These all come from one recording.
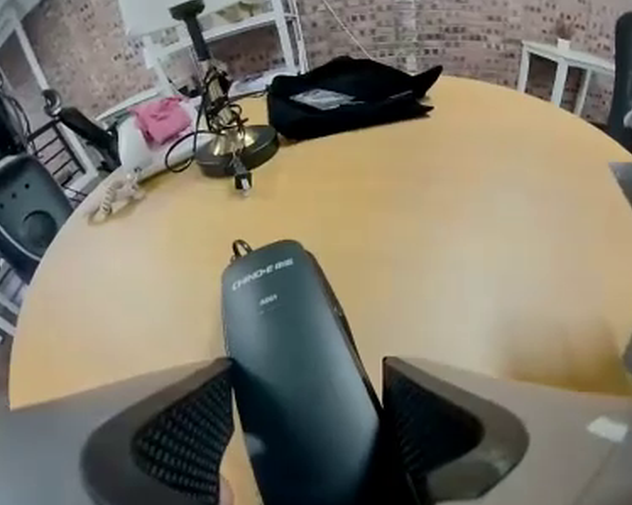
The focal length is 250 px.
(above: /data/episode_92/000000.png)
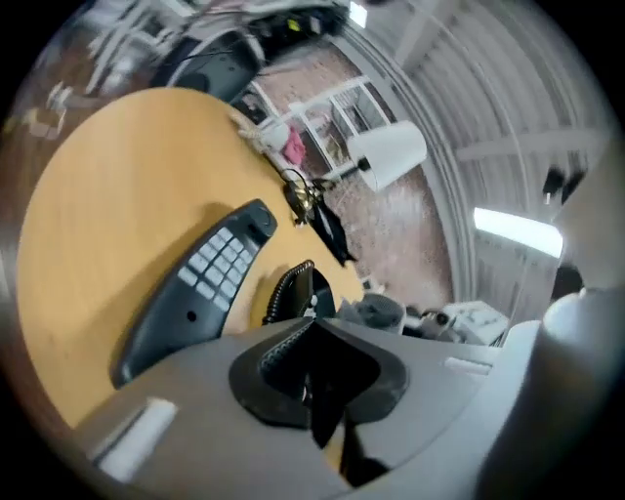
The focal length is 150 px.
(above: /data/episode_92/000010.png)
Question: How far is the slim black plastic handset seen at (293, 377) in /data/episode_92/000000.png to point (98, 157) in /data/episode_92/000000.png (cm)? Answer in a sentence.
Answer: I get 409.2 centimeters.

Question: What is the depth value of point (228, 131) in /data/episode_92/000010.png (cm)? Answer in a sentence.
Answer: Its depth is about 23.0 centimeters.

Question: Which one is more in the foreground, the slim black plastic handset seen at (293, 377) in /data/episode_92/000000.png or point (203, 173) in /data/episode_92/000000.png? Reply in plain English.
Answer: Should be the slim black plastic handset seen at (293, 377) in /data/episode_92/000000.png.

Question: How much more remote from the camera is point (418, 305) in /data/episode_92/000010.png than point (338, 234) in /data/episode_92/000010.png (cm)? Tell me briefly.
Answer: Looks like 211.7 centimeters.

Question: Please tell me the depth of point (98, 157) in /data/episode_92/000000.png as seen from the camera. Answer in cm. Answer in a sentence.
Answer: That's 264.4 centimeters.

